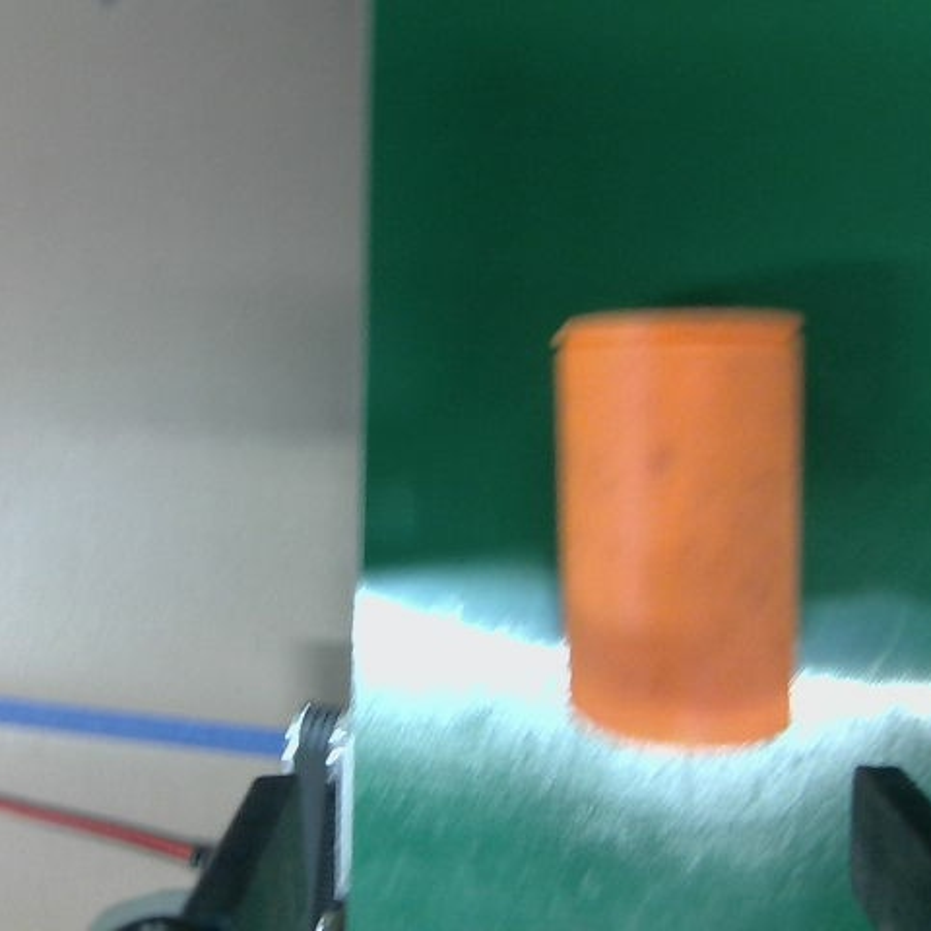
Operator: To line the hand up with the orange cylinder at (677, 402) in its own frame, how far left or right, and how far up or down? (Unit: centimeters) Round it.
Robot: 2 cm to the right, 7 cm up.
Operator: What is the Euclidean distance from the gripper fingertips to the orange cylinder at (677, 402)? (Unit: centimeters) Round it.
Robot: About 7 cm.
